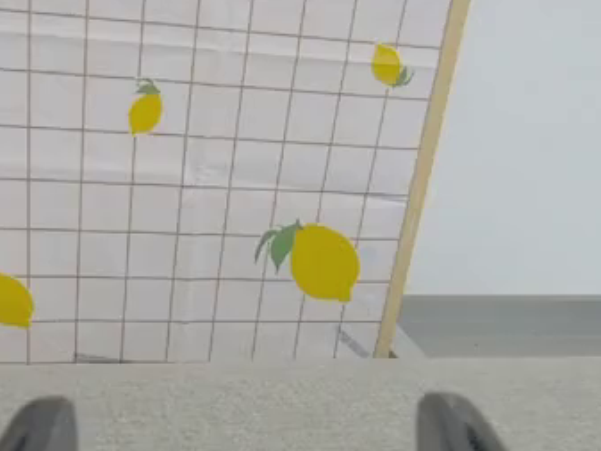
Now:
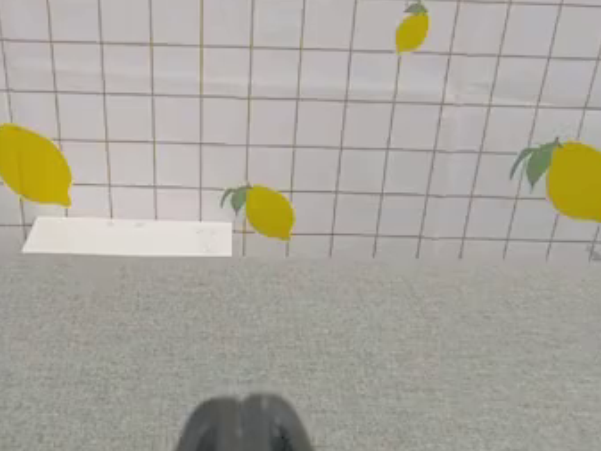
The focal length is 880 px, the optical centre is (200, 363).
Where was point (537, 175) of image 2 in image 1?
[281, 257]
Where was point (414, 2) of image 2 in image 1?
[146, 83]
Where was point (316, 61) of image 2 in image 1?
[46, 140]
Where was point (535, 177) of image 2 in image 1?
[279, 259]
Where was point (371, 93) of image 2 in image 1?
[107, 174]
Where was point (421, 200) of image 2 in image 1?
[166, 285]
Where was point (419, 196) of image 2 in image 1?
[164, 281]
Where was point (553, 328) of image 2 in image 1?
[266, 450]
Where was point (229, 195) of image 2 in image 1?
out of view
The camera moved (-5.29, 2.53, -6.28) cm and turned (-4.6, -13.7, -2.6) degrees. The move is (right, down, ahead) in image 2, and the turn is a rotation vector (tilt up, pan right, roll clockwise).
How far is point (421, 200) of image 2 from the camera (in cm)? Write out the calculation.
Match in image 1: (166, 285)
Lens distortion: small
Corrected for the turn = (166, 285) rotated by (4.6, 13.7, 2.6) degrees = (385, 214)
Disparity in x = 385 - 421 = -36 px
Pixels from centre = 385 - 200 = 185 px
Depth = (focal length * move right - pixels from centre * move ahead) / disparity = (880 * (-5.29) - 185 * (-6.28)) / (-36) = (-4655.2 - (-1161.8)) / (-36) = -3493.4 / (-36) = 97.0 cm
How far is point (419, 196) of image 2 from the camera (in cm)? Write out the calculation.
Match in image 1: (164, 281)
Lens distortion: small
Corrected for the turn = (164, 281) rotated by (4.6, 13.7, 2.6) degrees = (383, 210)
Disparity in x = 383 - 419 = -36 px
Pixels from centre = 383 - 200 = 183 px
Depth = (focal length * move right - pixels from centre * move ahead) / disparity = (880 * (-5.29) - 183 * (-6.28)) / (-36) = (-4655.2 - (-1149.24)) / (-36) = -3505.96 / (-36) = 97.4 cm
